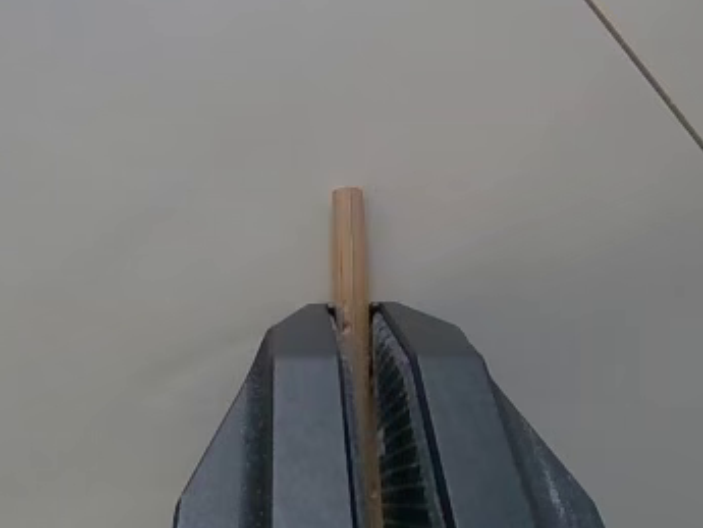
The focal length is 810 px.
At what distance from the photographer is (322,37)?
119 mm

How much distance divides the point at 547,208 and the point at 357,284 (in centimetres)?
3.0

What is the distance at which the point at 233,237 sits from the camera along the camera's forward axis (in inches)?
4.20

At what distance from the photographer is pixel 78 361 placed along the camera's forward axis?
3.91 inches

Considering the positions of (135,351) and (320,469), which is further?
(135,351)

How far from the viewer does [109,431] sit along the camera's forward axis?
3.83 inches

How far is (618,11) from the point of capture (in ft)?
0.435

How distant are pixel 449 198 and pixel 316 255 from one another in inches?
0.81

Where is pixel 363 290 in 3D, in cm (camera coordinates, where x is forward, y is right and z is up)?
(10.9, 0.1, -0.4)

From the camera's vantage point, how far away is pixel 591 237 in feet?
0.388

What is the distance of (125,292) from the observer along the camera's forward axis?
10.2cm

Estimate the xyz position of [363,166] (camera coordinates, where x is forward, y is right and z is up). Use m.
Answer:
(0.114, 0.002, 0.014)

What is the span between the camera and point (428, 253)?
0.366 feet

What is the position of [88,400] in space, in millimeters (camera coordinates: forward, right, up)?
(98, -33, -17)

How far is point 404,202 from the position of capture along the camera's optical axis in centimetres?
11.3

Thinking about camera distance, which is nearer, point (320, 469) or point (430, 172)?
point (320, 469)

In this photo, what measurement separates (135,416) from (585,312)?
6.2 centimetres

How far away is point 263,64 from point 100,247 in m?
0.035

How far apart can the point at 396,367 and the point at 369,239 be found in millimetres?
33
